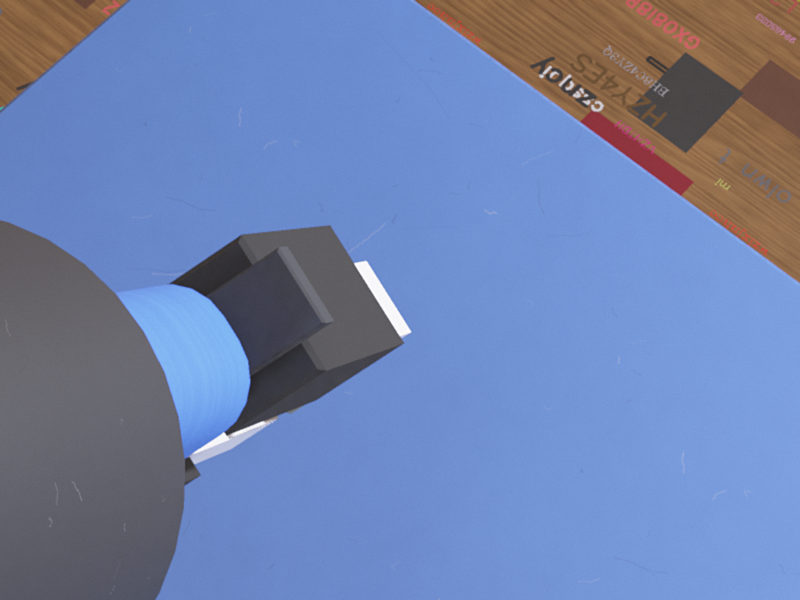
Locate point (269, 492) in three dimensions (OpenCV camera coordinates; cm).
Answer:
(-3.7, 5.5, 61.9)

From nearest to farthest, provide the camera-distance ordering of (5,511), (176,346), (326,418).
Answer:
(5,511)
(176,346)
(326,418)

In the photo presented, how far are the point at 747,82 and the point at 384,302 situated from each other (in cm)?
135.1

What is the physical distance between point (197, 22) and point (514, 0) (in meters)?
1.150

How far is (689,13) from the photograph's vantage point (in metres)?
1.818

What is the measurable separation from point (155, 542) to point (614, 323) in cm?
36.6

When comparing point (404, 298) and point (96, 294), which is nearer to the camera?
point (96, 294)

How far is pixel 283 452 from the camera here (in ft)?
2.051

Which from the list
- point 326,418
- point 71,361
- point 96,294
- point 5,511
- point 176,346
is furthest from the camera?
point 326,418

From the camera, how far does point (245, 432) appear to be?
18.62 inches

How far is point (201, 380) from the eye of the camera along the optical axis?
33.9cm

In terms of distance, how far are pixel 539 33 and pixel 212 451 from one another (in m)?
1.372

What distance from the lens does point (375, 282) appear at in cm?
48.3

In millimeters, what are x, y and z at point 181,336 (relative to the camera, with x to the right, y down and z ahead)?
(-34, 6, 340)

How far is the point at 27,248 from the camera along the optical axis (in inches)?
11.62

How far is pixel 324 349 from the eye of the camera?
0.378m

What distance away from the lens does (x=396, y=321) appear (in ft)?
1.574

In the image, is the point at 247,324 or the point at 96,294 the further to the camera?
the point at 247,324

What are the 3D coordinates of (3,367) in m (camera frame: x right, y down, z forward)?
(-0.047, 0.008, 0.256)

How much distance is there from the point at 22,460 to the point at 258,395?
0.410 ft

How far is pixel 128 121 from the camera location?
676 mm

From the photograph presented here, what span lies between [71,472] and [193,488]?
1.175 ft

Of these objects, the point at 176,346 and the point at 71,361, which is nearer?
the point at 71,361
